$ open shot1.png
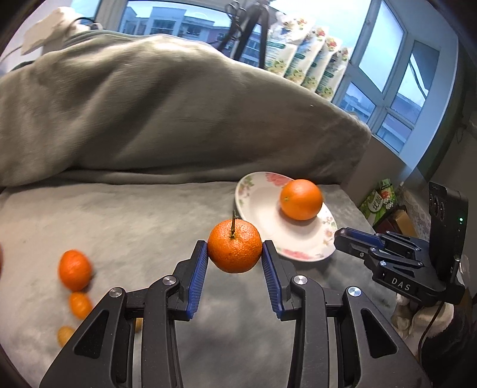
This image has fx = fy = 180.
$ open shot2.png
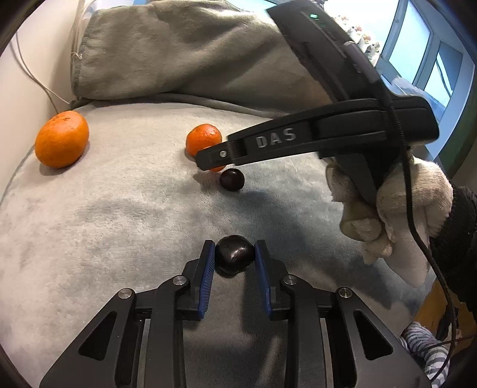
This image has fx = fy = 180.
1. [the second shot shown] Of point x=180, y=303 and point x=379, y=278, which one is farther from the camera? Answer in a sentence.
Between point x=379, y=278 and point x=180, y=303, the greater distance from the camera belongs to point x=379, y=278.
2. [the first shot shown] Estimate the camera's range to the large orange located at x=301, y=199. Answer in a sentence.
Relative to the camera, the large orange located at x=301, y=199 sits at a depth of 0.256 m.
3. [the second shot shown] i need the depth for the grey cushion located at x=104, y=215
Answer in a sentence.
The estimated depth of the grey cushion located at x=104, y=215 from the camera is 0.119 m.
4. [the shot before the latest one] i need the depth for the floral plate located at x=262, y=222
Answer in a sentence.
The distance from the camera to the floral plate located at x=262, y=222 is 0.265 m.
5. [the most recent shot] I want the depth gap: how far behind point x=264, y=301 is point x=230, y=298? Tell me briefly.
The range offset of point x=230, y=298 beyond point x=264, y=301 is 0.033 m.
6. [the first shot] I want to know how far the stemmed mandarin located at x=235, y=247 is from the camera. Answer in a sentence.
Along the camera's viewing axis, the stemmed mandarin located at x=235, y=247 is 0.106 m out.
